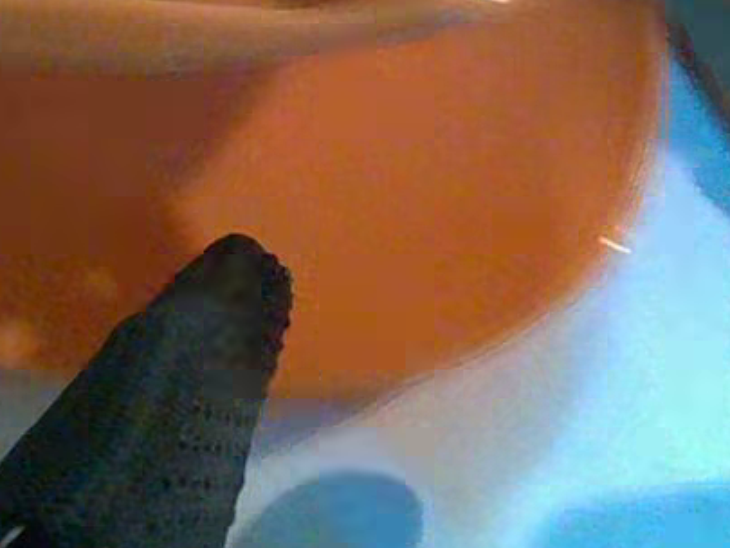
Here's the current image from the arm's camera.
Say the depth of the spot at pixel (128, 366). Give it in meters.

0.071 metres

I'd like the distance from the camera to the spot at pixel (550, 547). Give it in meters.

0.132 metres

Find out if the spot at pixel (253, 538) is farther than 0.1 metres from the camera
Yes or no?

yes

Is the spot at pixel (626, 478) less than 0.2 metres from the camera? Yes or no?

yes

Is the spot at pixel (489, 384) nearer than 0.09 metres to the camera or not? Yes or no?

no

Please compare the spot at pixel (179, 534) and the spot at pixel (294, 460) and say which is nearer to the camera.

the spot at pixel (179, 534)

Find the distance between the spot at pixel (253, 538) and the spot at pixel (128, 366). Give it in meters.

0.067 metres

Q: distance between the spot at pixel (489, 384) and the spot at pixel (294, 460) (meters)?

0.039 metres

